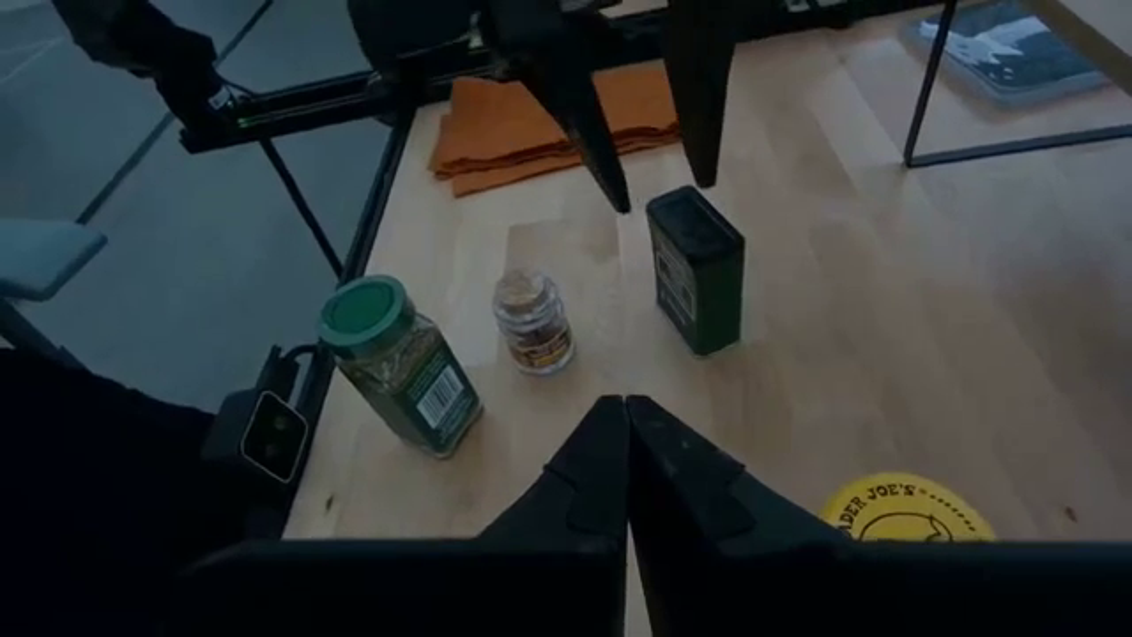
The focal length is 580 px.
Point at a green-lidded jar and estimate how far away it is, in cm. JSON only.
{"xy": [382, 338], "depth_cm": 26.4}
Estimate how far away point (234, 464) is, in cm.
30.2
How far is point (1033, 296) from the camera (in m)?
0.327
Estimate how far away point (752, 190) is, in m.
0.432
